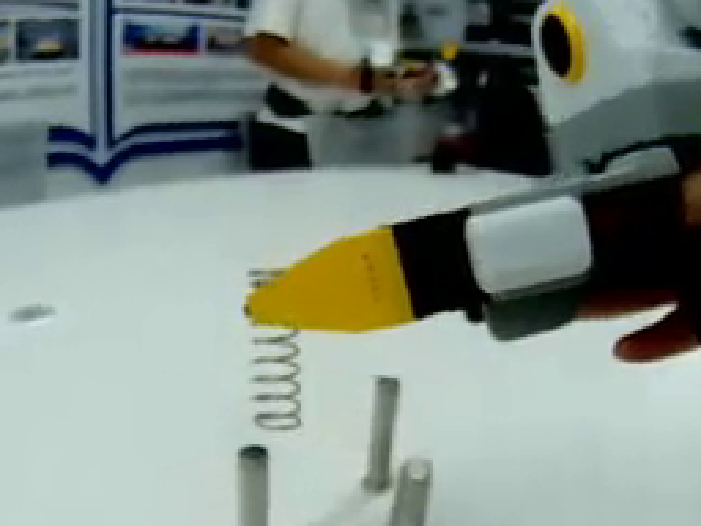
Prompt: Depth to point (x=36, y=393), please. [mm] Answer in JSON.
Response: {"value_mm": 330}

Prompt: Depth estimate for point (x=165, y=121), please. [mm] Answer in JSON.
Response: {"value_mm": 2406}

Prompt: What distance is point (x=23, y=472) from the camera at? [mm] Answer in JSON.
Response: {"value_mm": 250}

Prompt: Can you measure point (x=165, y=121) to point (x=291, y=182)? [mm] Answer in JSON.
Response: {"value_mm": 1403}

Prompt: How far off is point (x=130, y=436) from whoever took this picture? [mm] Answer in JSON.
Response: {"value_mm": 295}

